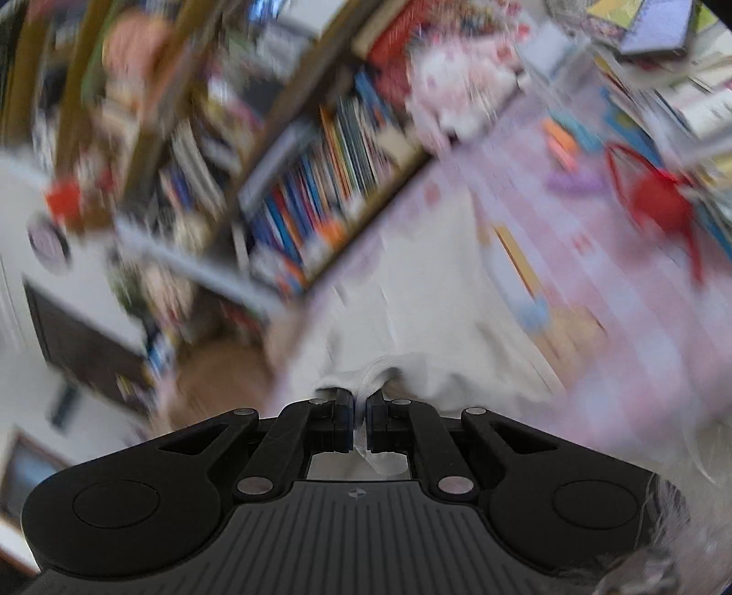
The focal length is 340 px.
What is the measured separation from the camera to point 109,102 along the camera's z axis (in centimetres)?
58.6

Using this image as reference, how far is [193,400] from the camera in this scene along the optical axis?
79.7cm

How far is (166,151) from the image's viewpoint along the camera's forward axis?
69.7cm

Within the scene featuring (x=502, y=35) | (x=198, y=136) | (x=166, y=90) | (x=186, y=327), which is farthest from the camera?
(x=186, y=327)

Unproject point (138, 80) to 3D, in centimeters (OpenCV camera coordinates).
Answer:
(-51.6, -53.4, 54.7)

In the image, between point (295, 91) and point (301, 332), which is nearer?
point (295, 91)

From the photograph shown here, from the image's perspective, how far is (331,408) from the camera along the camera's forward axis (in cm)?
10.2

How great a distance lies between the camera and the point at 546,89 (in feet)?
1.14

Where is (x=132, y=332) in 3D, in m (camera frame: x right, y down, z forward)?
(-1.471, 0.168, 1.886)

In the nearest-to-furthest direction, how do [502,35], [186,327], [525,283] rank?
1. [525,283]
2. [502,35]
3. [186,327]

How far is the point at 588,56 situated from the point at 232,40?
0.63 meters

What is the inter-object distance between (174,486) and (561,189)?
16.30 inches

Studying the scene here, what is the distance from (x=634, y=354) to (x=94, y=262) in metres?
2.19

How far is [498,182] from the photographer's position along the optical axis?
0.43m

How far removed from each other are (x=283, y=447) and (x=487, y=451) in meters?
0.05

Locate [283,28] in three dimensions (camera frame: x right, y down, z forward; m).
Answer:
(-0.133, -0.499, 0.451)

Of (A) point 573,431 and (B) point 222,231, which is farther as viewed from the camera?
(B) point 222,231

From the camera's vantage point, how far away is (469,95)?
462 mm

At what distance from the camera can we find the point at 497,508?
1.87 inches

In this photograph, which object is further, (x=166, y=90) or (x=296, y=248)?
(x=296, y=248)

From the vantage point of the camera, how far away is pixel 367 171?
2.442 ft

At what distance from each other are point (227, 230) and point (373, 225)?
0.40 metres

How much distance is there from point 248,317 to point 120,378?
206.1cm
